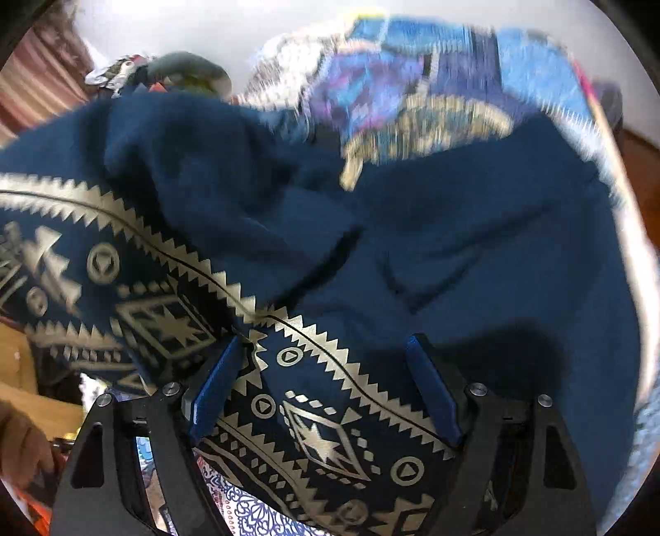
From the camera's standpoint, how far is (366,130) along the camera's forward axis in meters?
0.220

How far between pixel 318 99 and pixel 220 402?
38.9 centimetres

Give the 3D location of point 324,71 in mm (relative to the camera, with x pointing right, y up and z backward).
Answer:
(4, 353, -345)

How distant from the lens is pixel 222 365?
0.292ft

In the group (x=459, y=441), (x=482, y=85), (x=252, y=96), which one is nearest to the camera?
(x=459, y=441)

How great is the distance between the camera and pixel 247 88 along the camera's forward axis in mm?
382

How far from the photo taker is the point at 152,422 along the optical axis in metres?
0.053

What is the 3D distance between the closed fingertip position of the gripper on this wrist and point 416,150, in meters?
0.159

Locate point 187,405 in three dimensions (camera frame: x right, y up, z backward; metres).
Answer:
(-0.042, -0.041, -0.064)

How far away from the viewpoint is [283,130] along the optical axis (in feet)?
0.761

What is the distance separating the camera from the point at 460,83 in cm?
26.4

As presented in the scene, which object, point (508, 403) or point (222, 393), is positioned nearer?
point (508, 403)

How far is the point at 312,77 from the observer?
0.348m

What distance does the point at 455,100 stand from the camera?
17.9 centimetres

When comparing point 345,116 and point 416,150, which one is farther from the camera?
point 345,116

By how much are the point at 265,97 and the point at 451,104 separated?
1.041 ft

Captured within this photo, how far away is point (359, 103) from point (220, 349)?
291 mm

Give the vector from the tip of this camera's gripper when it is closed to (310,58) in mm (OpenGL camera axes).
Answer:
(-22, 439, -223)

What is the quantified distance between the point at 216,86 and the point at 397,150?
65.89 inches

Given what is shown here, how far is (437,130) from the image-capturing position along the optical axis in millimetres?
168

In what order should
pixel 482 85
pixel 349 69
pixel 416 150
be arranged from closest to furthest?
pixel 416 150 < pixel 482 85 < pixel 349 69

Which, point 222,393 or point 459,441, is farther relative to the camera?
point 222,393

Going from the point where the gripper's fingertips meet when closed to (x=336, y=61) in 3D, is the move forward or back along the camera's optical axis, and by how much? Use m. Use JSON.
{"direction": "forward", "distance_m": 0.210}

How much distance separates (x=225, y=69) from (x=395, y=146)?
1.575 metres

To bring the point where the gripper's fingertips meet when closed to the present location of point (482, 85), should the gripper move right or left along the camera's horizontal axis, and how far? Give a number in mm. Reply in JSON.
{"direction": "right", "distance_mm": 248}

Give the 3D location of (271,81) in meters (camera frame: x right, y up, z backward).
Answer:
(-0.092, 0.348, -0.362)
